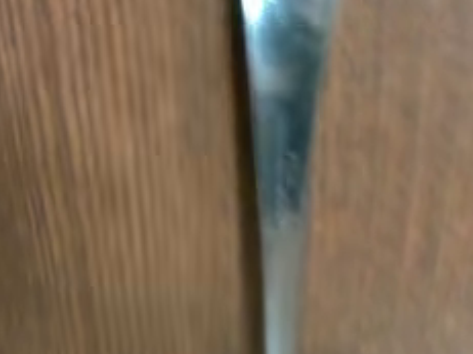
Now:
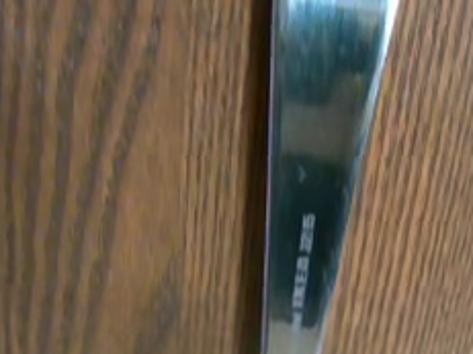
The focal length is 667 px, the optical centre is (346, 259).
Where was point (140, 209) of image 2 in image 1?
out of view
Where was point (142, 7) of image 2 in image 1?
out of view
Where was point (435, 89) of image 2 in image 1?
out of view
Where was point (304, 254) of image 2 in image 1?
out of view
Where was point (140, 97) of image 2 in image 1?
out of view
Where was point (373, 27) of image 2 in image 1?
out of view
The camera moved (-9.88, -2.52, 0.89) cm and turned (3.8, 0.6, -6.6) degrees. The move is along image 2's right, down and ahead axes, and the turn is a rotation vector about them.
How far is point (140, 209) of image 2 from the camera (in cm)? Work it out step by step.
Match in image 1: out of view, so can't triangulate
Estimated depth ≈ 11.9 cm
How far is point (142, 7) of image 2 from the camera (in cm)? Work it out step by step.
Match in image 1: out of view, so can't triangulate
Estimated depth ≈ 10.6 cm
